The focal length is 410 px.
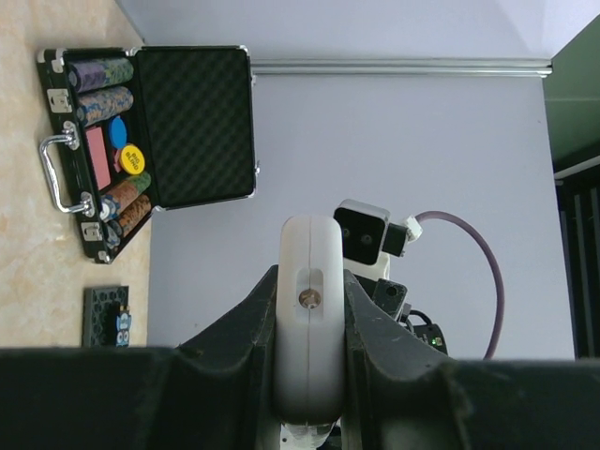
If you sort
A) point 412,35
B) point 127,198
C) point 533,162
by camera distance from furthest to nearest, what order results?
point 533,162
point 412,35
point 127,198

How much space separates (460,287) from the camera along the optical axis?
3.021 ft

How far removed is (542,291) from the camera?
0.925 m

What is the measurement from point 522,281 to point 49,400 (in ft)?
3.451

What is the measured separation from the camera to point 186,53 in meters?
0.725

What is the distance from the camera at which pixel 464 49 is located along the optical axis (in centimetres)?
93.5

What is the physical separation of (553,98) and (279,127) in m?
1.636

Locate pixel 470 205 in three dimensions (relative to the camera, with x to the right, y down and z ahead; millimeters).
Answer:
(405, -46, 952)

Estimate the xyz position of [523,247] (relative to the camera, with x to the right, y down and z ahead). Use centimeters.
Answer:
(52.8, 5.2, 93.8)

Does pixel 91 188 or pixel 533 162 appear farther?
pixel 533 162

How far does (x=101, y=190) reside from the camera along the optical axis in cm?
62.0

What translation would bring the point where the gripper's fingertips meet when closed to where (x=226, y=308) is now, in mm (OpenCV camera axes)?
(-169, 170, 769)

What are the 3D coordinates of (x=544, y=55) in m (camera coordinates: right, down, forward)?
(0.591, -0.410, 0.957)

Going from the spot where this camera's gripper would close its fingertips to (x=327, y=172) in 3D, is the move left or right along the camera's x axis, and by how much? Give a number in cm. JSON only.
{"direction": "right", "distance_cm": 6.2}

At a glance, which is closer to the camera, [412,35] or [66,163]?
[66,163]

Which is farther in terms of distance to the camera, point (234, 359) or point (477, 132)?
point (477, 132)

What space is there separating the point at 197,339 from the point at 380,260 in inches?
9.87

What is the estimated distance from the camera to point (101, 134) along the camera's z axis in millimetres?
619

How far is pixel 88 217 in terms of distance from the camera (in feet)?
1.897

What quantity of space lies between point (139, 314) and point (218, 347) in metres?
0.809

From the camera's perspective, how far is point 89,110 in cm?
54.1

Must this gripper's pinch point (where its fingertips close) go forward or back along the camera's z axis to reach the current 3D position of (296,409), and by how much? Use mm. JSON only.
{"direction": "back", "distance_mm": 61}

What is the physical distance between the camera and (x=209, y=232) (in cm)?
94.1

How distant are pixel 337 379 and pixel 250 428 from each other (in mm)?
27

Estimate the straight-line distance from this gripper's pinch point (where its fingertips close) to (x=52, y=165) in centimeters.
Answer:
50.1

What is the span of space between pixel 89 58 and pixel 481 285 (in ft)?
2.878

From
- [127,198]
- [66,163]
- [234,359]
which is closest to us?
[234,359]
